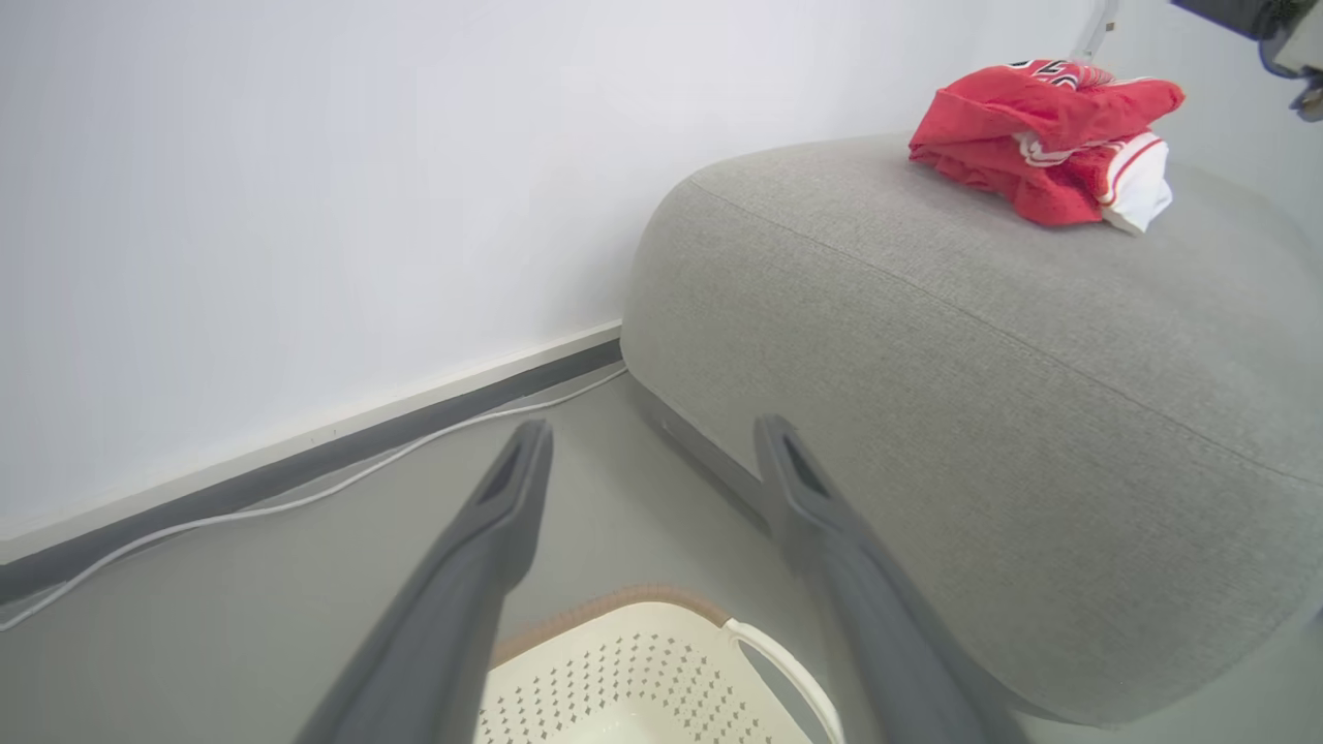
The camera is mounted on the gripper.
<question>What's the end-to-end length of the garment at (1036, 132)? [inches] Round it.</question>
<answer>approx. 8 in</answer>
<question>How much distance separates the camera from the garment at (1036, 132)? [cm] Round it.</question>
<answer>approx. 34 cm</answer>
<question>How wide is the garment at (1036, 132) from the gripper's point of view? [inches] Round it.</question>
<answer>approx. 5 in</answer>
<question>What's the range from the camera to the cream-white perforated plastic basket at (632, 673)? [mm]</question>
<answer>approx. 391 mm</answer>
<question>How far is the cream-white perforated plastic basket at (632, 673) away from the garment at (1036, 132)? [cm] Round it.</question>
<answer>approx. 50 cm</answer>
